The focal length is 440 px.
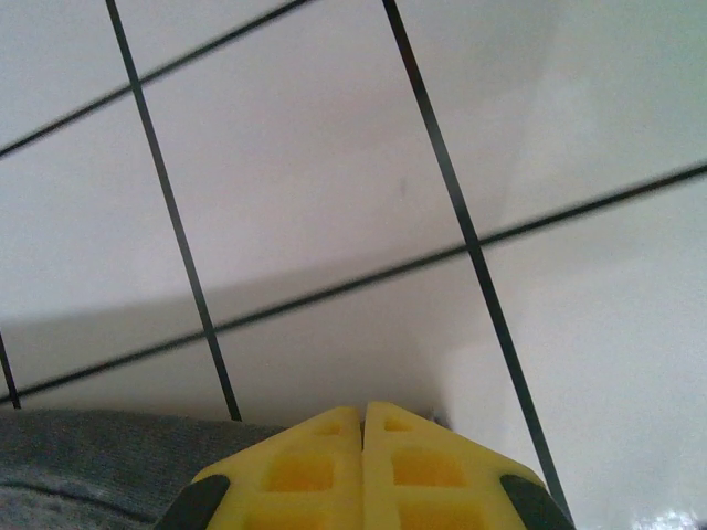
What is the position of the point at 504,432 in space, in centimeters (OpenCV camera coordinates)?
(4.8, 5.2, 13.8)

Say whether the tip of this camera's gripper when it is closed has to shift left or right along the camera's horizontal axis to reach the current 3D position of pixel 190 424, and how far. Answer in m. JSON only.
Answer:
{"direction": "left", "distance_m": 0.061}

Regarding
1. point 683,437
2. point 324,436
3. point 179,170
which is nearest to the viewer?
point 324,436

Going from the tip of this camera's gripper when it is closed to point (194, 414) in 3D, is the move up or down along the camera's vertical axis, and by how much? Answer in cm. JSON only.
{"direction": "down", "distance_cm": 2.0}

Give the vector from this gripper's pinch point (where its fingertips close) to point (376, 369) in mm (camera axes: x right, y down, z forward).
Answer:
(6, -1, 55)

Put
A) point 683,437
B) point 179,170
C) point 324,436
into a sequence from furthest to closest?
point 179,170 → point 683,437 → point 324,436

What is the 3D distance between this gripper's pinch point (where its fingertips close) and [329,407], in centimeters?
6.1

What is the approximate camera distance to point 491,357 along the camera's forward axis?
0.139 meters

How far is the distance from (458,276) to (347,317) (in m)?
0.040

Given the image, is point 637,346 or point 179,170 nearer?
point 637,346

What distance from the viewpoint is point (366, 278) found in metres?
0.148

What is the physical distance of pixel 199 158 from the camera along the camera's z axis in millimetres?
162

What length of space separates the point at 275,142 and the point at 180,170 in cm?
3.9

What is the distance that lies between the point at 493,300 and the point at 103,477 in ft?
0.499

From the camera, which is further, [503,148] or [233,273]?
[233,273]

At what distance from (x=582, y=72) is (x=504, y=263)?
2.46 inches

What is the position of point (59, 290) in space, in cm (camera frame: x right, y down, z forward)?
(-12.1, 0.9, 17.8)

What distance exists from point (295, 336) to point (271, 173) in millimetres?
58

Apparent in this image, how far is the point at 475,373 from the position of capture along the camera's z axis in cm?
14.0

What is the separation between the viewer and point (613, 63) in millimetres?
129

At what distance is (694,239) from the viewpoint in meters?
0.125

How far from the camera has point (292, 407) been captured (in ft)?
0.508

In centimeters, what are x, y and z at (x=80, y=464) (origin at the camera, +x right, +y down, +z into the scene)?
(-10.2, 7.3, 16.1)

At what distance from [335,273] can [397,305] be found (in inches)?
0.94

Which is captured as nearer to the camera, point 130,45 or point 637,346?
point 637,346

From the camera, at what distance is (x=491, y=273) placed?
0.139 m

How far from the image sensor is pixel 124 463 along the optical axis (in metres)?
0.157
